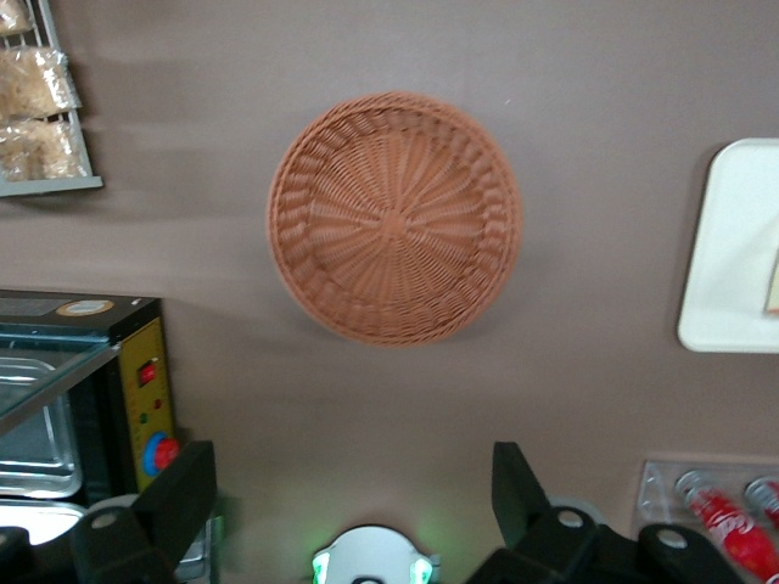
[request] Quick one: is the basket near (394, 220) under 40 cm wide? Format: JSON
[reply] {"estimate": true}
